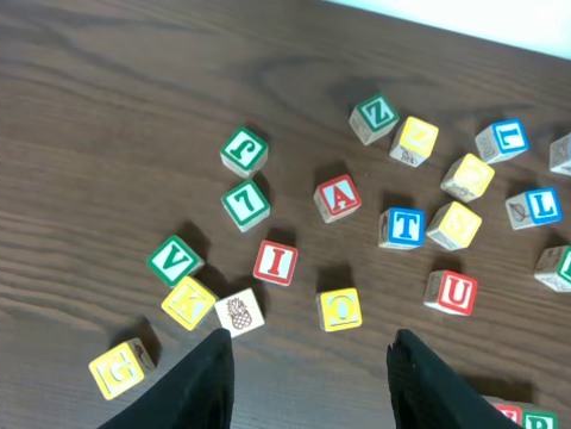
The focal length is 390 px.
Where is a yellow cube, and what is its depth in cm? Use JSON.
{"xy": [338, 305], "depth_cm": 30.5}
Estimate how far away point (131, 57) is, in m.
0.359
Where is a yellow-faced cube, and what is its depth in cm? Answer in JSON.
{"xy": [190, 299], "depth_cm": 29.3}
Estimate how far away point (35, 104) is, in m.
0.340
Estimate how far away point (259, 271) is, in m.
0.303
